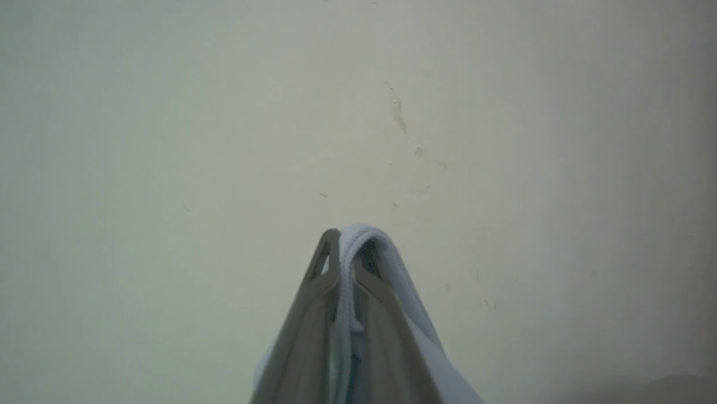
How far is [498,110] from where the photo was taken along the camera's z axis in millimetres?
532

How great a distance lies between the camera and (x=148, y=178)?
0.38 meters

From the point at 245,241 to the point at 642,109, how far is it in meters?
0.91

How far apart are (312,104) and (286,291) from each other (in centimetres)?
29.1

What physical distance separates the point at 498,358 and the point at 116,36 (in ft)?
2.69

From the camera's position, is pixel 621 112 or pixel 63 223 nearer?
pixel 63 223

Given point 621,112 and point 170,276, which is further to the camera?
point 621,112

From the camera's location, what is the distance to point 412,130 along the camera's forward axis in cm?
48.6

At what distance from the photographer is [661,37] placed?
0.66 m

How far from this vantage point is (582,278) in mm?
595

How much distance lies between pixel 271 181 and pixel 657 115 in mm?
908

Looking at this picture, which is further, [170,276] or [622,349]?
[622,349]

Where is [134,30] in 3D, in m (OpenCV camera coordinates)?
(-0.315, -0.241, 0.374)

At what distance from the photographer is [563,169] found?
1.898 ft

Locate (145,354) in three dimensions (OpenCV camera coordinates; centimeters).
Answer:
(-29.5, 21.2, 38.1)

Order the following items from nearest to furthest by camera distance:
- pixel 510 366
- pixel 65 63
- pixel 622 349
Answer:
pixel 65 63 < pixel 510 366 < pixel 622 349

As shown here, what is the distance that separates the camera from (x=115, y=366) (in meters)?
0.37

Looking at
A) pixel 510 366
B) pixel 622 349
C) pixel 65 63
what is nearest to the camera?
pixel 65 63

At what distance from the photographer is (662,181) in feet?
2.20

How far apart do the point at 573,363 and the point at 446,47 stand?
0.70m

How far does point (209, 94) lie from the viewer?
40.2 cm

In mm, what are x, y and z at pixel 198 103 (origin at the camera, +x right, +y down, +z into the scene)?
(-229, -142, 398)

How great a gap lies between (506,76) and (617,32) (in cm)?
35.5
